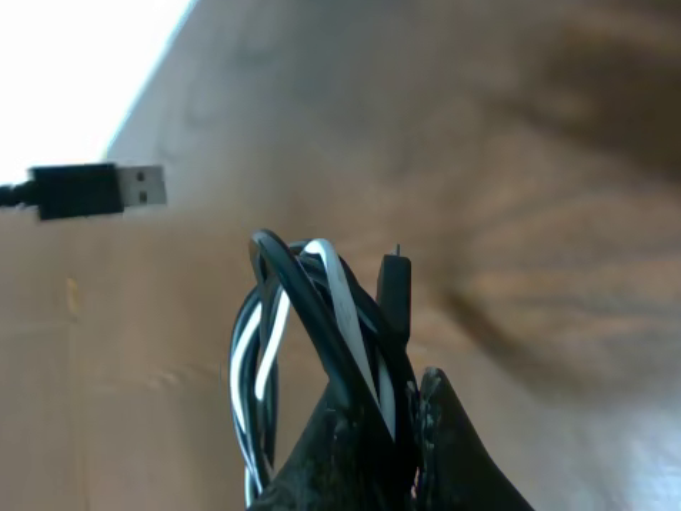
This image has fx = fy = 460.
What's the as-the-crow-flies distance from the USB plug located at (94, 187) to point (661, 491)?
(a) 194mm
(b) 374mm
a
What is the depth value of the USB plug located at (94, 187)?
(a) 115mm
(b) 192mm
a
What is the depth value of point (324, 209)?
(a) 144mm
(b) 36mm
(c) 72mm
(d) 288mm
d
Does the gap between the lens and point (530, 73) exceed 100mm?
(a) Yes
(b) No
a
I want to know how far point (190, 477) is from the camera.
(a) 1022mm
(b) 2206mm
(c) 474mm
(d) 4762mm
c
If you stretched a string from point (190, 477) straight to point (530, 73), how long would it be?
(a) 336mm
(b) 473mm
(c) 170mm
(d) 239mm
b
